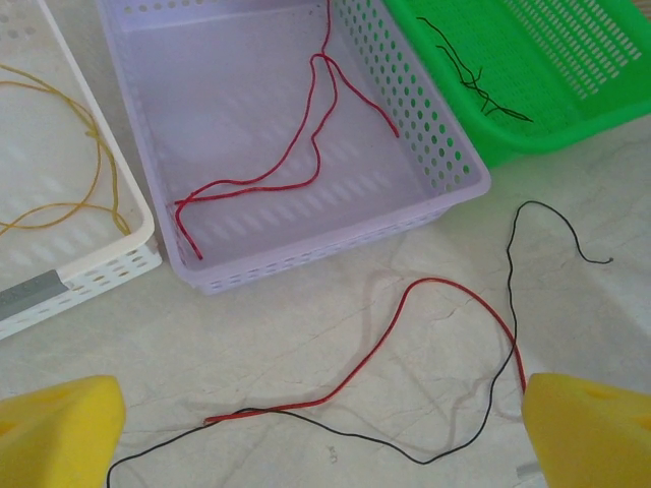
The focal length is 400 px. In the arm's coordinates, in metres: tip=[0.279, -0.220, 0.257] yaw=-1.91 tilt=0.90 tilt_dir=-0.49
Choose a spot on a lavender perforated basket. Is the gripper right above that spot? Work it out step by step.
Lavender perforated basket: pixel (448, 164)
Spot straight below the gripper: (264, 420)
Gap right in the picture ≈ 0.150 m
Gap up in the picture ≈ 0.209 m
Picture right, in the arm's axes = (cos(yaw), sin(yaw)) = (cos(-1.91), sin(-1.91)) = (-0.333, -0.943)
Picture up, in the arm's axes = (-sin(yaw), cos(yaw)) = (0.943, -0.333)
Move = gap right × picture right + gap up × picture up = 0.150 × (-0.333, -0.943) + 0.209 × (0.943, -0.333) = (0.147, -0.211) m
New position = tip + move = (0.279, -0.220) + (0.147, -0.211) = (0.426, -0.431) m
Distance to move = √(0.147² + (-0.211)²) = 0.257 m
Lined up (within 0.02 m)? 0.257 ≥ 0.02, so no
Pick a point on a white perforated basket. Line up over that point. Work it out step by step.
White perforated basket: pixel (103, 276)
Spot straight below the gripper: (264, 420)
Gap right in the picture ≈ -0.122 m
Gap up in the picture ≈ 0.095 m
Picture right, in the arm's axes = (cos(yaw), sin(yaw)) = (cos(-1.91), sin(-1.91)) = (-0.333, -0.943)
Picture up, in the arm's axes = (-sin(yaw), cos(yaw)) = (0.943, -0.333)
Move = gap right × picture right + gap up × picture up = -0.122 × (-0.333, -0.943) + 0.095 × (0.943, -0.333) = (0.130, 0.083) m
New position = tip + move = (0.279, -0.220) + (0.130, 0.083) = (0.409, -0.137) m
Distance to move = √(0.130² + 0.083²) = 0.154 m
Lined up already (within 0.02 m)? 0.154 ≥ 0.02, so no
